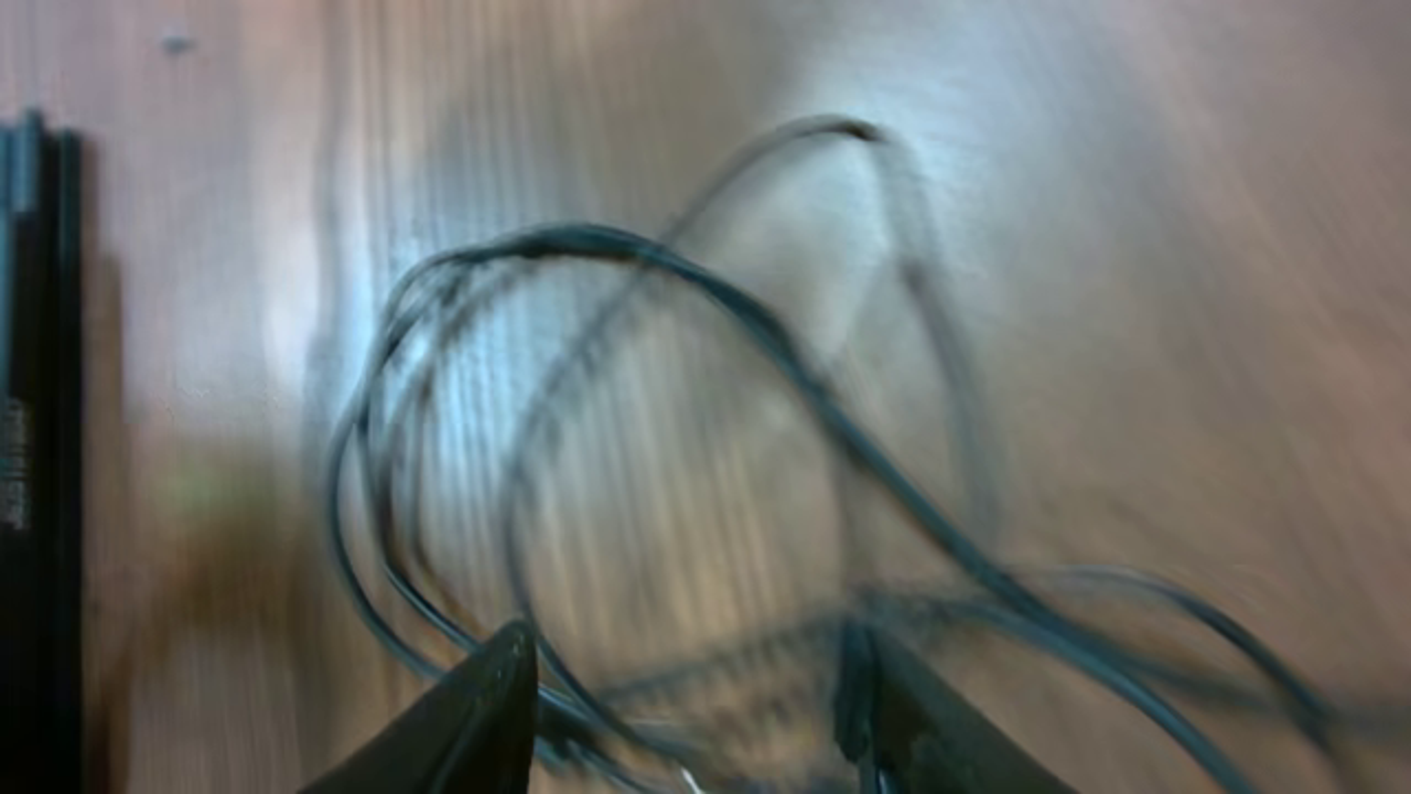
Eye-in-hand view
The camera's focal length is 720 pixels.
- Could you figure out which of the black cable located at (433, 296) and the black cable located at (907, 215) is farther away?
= black cable located at (433, 296)
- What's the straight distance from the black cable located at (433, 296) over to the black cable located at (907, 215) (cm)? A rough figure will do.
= 15
